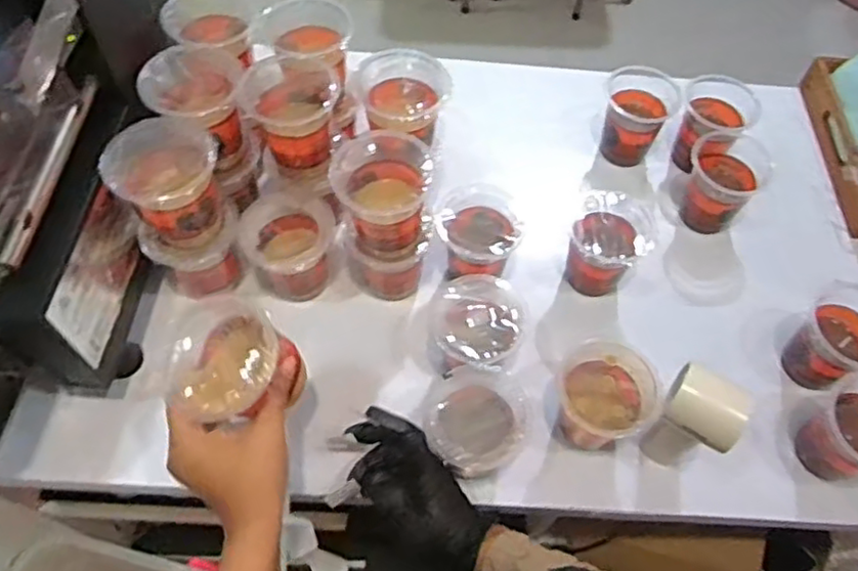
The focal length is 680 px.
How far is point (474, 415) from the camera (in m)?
0.58
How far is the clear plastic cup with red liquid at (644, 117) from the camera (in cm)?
83.7
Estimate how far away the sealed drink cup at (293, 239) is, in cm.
70.7
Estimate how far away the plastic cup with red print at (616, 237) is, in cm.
73.5
